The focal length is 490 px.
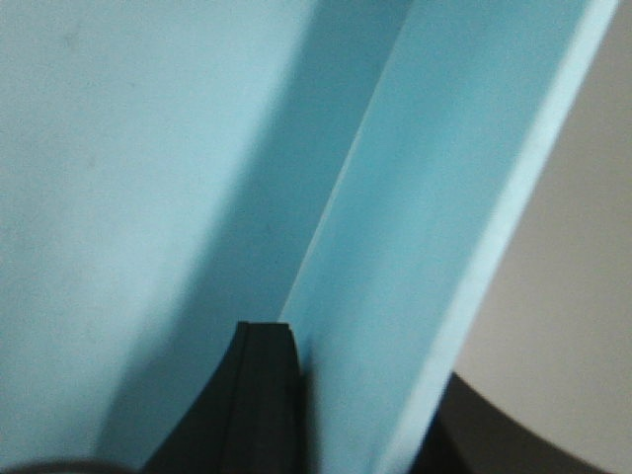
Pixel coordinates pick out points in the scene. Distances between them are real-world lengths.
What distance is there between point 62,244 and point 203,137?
6.4 centimetres

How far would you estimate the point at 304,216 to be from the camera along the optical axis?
0.198 meters

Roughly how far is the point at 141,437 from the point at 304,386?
0.125m

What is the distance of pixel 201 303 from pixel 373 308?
0.374 ft

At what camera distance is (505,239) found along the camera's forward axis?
6.8 cm

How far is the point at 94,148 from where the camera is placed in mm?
180

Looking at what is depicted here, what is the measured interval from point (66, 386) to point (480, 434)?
0.165 metres

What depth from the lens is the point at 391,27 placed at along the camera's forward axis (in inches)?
7.67

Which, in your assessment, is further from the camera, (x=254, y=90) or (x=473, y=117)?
(x=254, y=90)

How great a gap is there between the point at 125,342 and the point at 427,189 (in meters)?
0.140

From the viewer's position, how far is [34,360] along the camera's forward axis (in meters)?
0.181

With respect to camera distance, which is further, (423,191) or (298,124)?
(298,124)

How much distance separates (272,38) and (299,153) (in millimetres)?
45

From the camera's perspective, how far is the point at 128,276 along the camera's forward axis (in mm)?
184

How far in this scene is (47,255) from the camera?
0.588ft

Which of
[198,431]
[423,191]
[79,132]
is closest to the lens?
[198,431]

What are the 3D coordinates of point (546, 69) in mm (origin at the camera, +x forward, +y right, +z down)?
(75, 35, -23)

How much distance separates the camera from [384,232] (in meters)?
0.111

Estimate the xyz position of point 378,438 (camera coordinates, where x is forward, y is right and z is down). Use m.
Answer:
(0.069, 0.009, 0.031)

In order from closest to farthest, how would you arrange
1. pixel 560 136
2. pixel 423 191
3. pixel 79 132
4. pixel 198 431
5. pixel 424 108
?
pixel 198 431, pixel 423 191, pixel 424 108, pixel 79 132, pixel 560 136

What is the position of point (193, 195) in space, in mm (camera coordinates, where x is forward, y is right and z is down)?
(187, -46, -10)

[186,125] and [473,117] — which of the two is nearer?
[473,117]

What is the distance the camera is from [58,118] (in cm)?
17.8
